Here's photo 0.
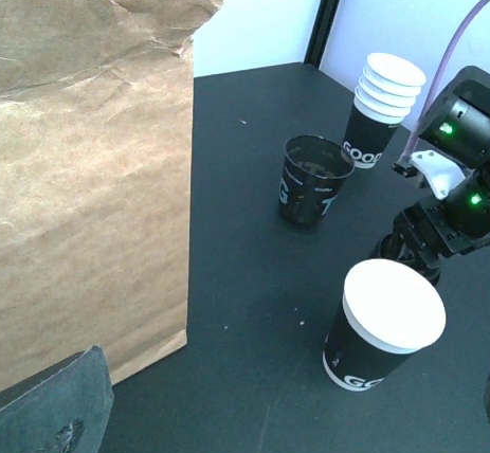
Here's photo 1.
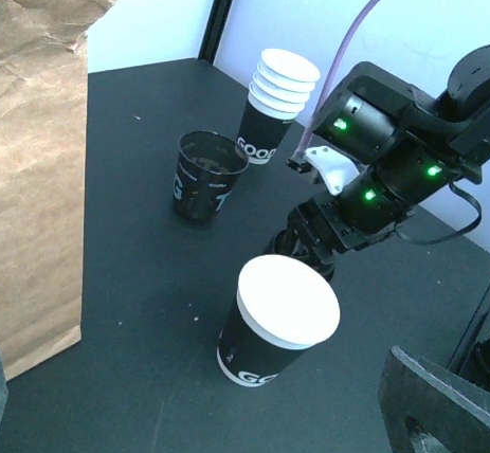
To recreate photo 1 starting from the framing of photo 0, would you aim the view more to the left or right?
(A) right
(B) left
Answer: (A) right
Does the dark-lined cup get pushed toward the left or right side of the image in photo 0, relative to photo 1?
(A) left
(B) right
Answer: (B) right
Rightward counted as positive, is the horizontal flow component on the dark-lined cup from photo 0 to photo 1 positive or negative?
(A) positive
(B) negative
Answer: (B) negative
